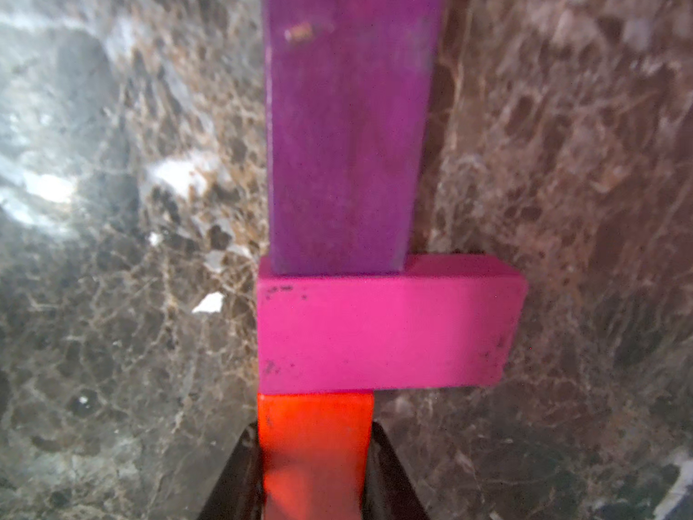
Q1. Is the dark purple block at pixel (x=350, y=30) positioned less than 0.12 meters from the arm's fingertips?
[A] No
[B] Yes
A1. B

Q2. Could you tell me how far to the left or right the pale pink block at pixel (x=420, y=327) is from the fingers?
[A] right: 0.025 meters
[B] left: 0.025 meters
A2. A

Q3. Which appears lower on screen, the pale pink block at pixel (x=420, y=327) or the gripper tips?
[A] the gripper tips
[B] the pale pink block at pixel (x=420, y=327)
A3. A

